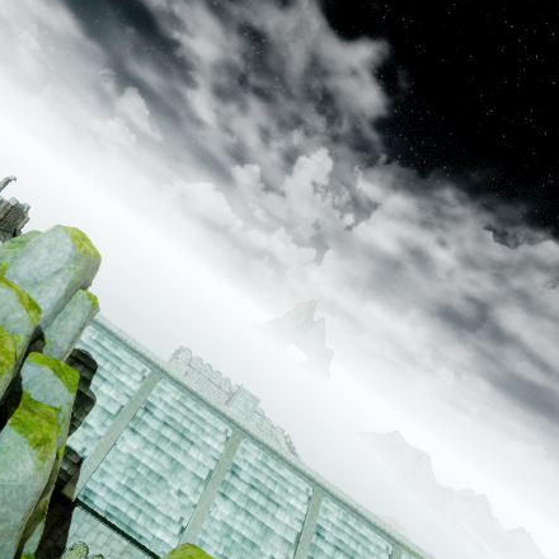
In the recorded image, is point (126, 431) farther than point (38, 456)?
Yes

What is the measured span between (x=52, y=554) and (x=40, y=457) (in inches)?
474

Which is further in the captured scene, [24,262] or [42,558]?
[42,558]

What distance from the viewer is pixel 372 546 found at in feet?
83.1

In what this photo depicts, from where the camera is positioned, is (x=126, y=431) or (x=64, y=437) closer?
(x=64, y=437)

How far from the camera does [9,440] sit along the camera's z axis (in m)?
10.6

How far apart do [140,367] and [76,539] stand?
840 centimetres

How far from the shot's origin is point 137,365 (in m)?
23.6

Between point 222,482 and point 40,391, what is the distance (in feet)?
45.0

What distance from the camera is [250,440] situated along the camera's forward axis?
24.7 metres

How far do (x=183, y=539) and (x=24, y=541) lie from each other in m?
9.69

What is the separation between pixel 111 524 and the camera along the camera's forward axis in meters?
19.0

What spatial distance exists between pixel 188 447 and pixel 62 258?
13.6 metres

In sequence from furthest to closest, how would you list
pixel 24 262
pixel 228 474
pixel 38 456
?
pixel 228 474
pixel 24 262
pixel 38 456

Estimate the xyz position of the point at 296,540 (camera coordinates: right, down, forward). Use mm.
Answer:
(789, 14239, 23214)

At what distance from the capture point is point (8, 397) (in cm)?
1179

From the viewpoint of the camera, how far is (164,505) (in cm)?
2066

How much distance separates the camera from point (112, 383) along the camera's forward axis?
2232 centimetres

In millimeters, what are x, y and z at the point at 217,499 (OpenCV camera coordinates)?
(-3412, 11677, 22130)

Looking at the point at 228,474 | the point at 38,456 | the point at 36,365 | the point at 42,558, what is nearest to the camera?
the point at 38,456

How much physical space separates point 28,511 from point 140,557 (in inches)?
434

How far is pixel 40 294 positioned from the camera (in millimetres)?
13501

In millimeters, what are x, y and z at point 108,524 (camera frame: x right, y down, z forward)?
(-8011, 11276, 18942)
